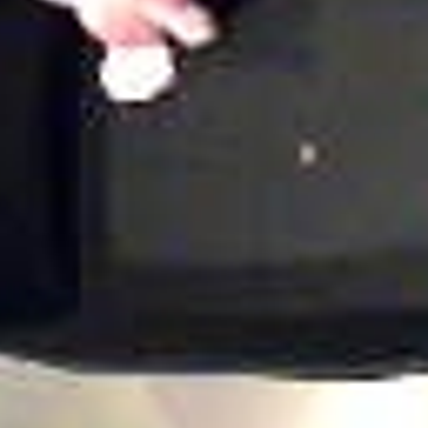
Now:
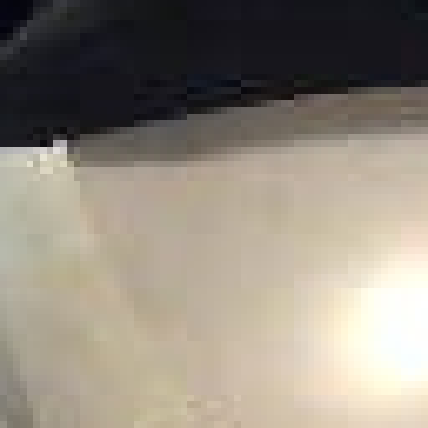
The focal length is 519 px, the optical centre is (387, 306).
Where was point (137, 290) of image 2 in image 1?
out of view
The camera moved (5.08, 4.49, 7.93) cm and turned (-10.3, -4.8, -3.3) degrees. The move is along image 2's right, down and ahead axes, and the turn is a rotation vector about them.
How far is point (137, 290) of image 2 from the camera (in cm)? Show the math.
Same point in image 1: out of view, so can't triangulate
Depth ≈ 31.0 cm
